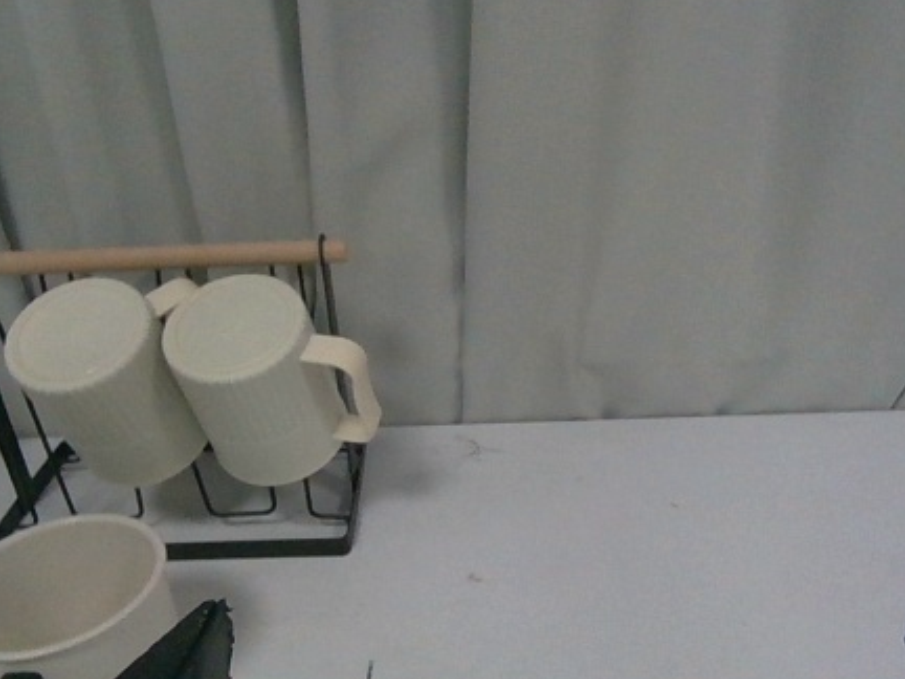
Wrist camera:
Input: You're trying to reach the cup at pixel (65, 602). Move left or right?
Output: Left.
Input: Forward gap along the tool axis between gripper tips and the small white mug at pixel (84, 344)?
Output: 30.3 centimeters.
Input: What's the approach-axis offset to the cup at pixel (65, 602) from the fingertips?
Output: 23.7 centimeters.
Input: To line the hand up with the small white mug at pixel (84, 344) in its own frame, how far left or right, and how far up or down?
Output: 20.2 centimeters to the left; 10.7 centimeters down.
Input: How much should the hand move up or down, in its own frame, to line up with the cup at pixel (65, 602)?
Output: 21.8 centimeters down.
